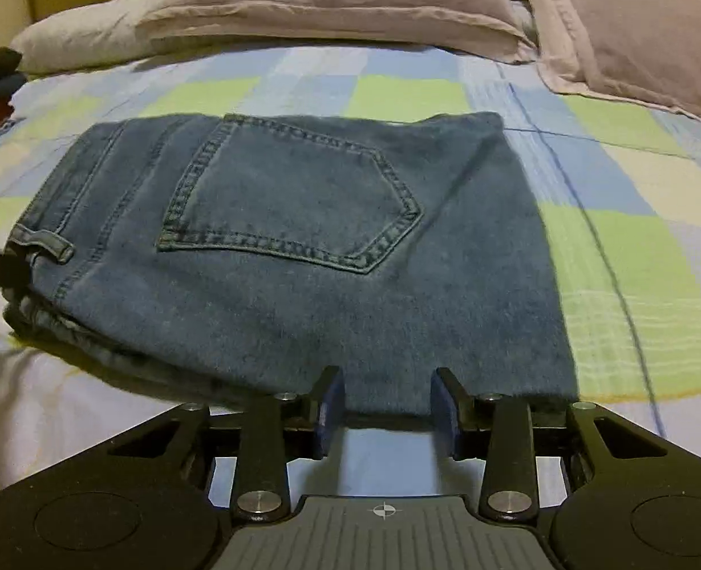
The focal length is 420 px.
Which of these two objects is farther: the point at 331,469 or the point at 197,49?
the point at 197,49

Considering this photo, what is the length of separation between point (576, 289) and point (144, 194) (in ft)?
0.79

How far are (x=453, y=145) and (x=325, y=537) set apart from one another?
256 mm

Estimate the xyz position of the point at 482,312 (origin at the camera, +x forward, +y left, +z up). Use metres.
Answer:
(0.176, -0.057, -0.012)

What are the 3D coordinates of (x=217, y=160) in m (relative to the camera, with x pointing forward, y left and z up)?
(0.220, 0.075, 0.069)

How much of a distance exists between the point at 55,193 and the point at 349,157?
18.4 centimetres

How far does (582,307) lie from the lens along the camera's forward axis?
197mm

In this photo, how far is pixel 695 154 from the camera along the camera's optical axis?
35.6 cm

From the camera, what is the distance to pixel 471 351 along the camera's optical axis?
16.1cm

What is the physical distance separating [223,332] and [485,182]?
6.78 inches

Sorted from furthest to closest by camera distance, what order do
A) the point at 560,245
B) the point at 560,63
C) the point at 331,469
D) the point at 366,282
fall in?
the point at 560,63 → the point at 560,245 → the point at 366,282 → the point at 331,469

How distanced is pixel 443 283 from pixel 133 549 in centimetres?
16.6

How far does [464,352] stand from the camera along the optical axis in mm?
161

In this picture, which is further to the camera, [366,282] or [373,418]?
[366,282]

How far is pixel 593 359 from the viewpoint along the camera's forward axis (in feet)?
0.56

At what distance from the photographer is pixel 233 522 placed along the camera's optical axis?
0.182 ft

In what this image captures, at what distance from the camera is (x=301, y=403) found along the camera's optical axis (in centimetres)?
9.7

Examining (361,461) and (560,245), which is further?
(560,245)

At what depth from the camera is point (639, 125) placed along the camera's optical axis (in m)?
0.41

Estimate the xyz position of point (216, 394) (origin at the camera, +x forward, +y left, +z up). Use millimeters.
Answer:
(163, 55, -45)

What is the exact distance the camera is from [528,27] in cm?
59.0

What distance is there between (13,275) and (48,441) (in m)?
0.10

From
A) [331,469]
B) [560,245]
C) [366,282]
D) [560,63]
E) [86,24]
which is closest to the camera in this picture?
[331,469]
